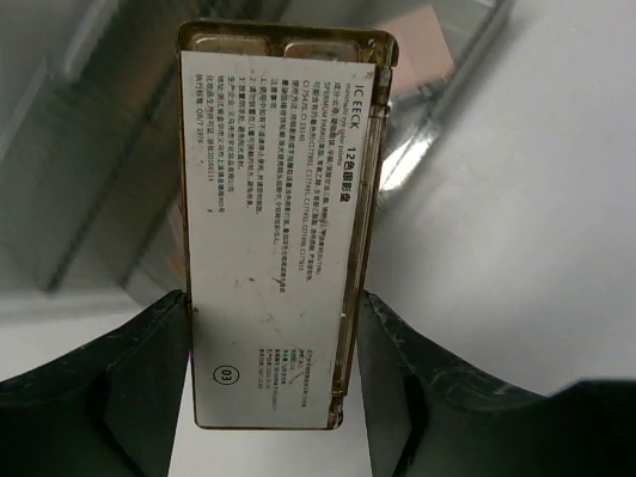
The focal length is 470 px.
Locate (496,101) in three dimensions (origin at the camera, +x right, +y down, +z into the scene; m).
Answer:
(0.096, -0.074, 0.260)

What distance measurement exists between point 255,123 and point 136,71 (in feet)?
0.254

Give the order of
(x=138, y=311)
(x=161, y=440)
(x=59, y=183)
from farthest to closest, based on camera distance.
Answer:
(x=138, y=311) → (x=59, y=183) → (x=161, y=440)

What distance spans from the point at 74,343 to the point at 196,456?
112 millimetres

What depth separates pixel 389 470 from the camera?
9.8 centimetres

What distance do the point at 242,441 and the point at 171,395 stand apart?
17.3 cm

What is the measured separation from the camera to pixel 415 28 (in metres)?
0.258

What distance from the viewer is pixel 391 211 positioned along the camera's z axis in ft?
0.874

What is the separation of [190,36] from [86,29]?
0.049 meters

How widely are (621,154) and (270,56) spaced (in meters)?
0.210

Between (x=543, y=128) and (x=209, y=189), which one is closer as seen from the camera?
(x=209, y=189)

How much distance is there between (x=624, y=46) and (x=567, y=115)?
0.043 meters

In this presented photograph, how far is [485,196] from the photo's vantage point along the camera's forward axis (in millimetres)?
257

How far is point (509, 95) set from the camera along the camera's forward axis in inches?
10.18

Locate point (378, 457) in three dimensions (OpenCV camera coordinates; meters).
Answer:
(0.014, 0.052, 0.110)

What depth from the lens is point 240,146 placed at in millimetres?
120

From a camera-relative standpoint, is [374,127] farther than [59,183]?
No

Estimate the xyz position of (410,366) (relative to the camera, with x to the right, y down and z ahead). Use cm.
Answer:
(1.7, 2.4, 8.7)

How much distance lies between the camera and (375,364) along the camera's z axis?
11.2 centimetres

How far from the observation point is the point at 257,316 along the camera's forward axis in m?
0.142

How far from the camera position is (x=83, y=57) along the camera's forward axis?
144 millimetres

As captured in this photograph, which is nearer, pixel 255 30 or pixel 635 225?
pixel 255 30

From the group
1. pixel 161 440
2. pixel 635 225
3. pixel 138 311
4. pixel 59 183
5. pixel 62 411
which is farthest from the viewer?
pixel 138 311
